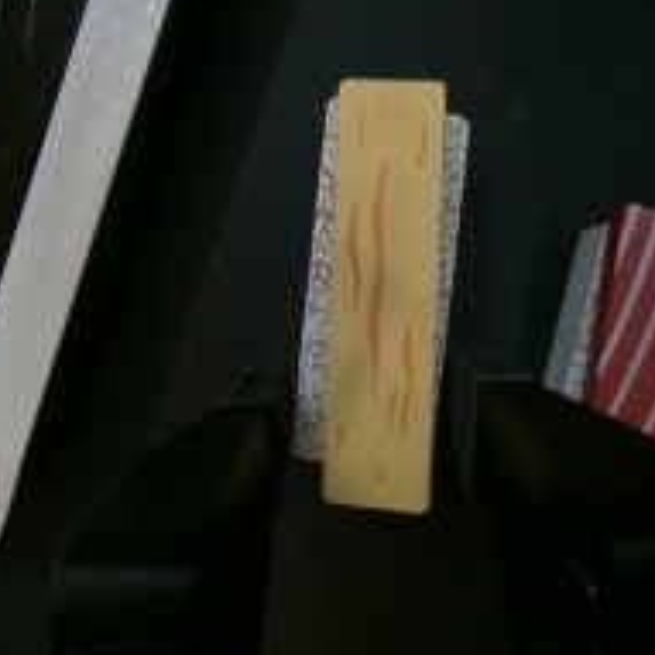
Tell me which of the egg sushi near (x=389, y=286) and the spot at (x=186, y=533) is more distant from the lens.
The egg sushi near (x=389, y=286) is the farther one.
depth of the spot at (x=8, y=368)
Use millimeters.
149 mm, roughly.
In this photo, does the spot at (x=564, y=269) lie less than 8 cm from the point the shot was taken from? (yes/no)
No.
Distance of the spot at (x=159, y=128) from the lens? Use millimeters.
I'd say 172 mm.
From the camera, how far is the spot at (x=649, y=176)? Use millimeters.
Estimated at 142 mm.
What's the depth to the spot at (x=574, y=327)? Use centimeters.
Estimated at 13.5 cm.
